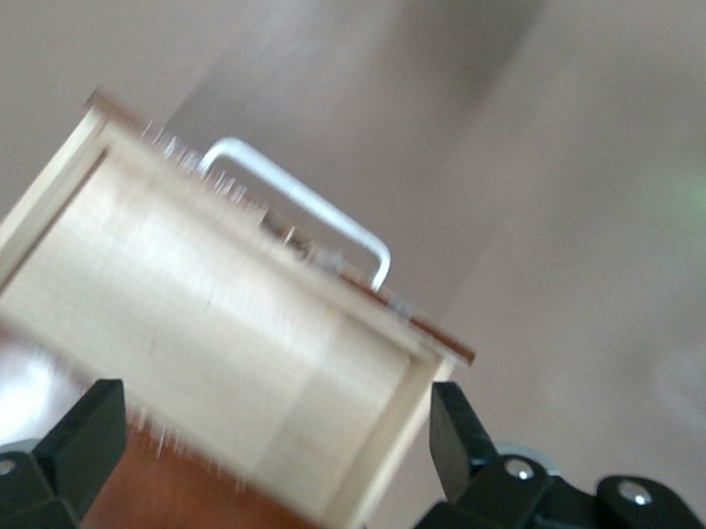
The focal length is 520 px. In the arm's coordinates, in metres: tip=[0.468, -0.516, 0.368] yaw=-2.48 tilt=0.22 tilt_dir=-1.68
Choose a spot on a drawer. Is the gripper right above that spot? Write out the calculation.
Drawer: at (212, 316)
Spot straight below the gripper: (250, 313)
Error right in the picture ≈ -0.029 m
Error up in the picture ≈ -0.001 m
Picture right, in the arm's axes = (cos(yaw), sin(yaw)) = (cos(-2.48), sin(-2.48)) = (-0.789, -0.614)
Picture up, in the arm's axes = (-sin(yaw), cos(yaw)) = (0.614, -0.789)
Move = error right * picture right + error up * picture up = -0.029 * (-0.789, -0.614) + (-0.001) * (0.614, -0.789) = (0.022, 0.019) m
Goal = tip + move = (0.468, -0.516) + (0.022, 0.019) = (0.490, -0.497) m
Length of the move = sqrt(0.022^2 + 0.019^2) = 0.029 m
Lined up (within 0.02 m)? 0.029 >= 0.02, so no
